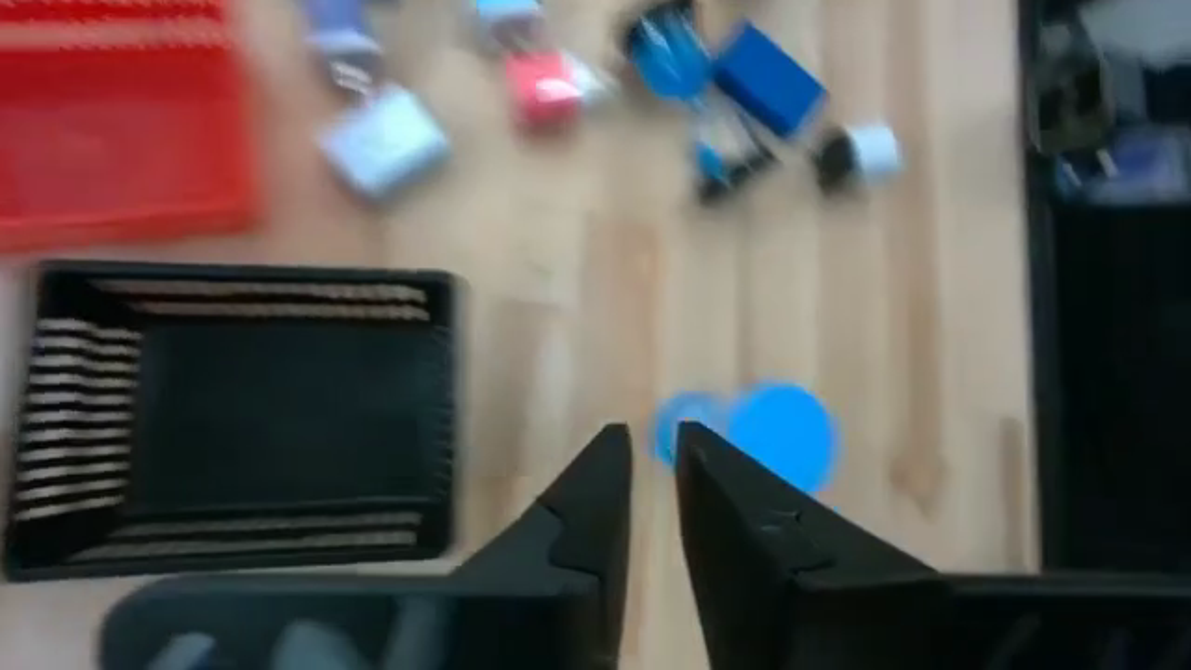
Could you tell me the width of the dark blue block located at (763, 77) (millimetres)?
I'd say 40mm.
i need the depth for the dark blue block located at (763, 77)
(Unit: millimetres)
329mm from the camera.
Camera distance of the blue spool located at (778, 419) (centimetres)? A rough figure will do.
22cm from the camera.
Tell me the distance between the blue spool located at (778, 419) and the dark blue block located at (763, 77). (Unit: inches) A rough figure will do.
approx 8in
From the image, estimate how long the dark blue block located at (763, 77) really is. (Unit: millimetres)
Best guess, 60mm.
